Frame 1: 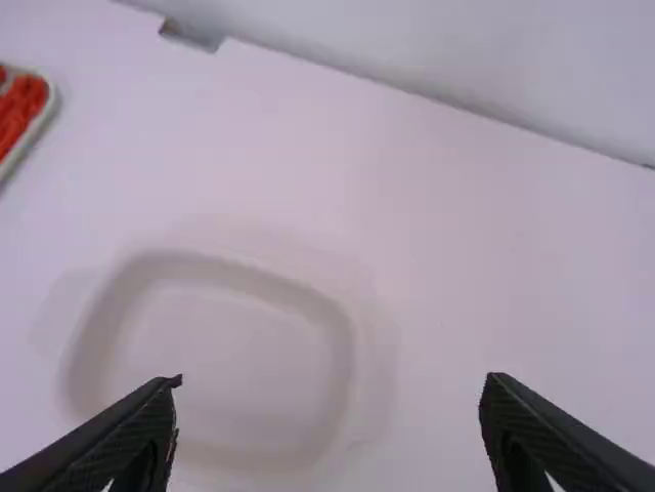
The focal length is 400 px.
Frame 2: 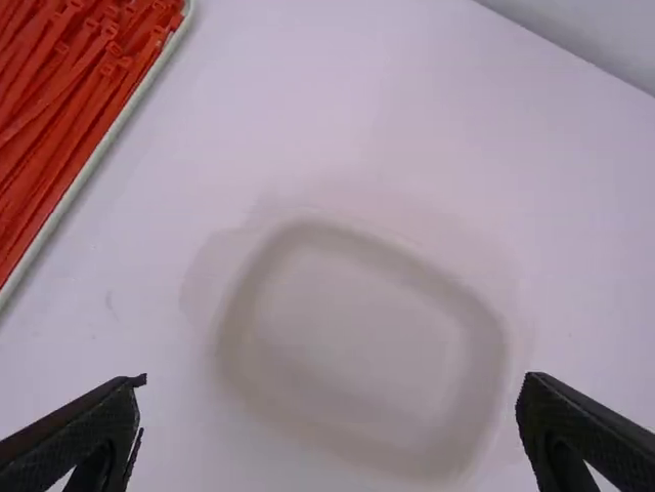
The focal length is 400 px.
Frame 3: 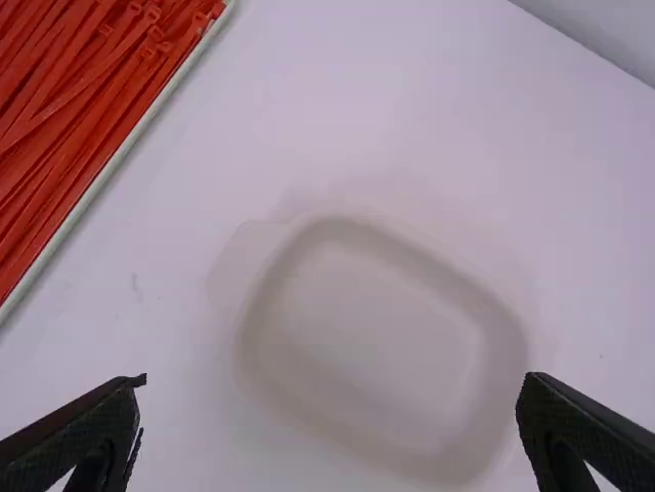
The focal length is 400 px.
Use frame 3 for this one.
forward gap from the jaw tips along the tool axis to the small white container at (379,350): 15.6 cm
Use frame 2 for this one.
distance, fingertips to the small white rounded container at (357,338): 19.5 cm
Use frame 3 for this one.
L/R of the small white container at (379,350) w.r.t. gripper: right
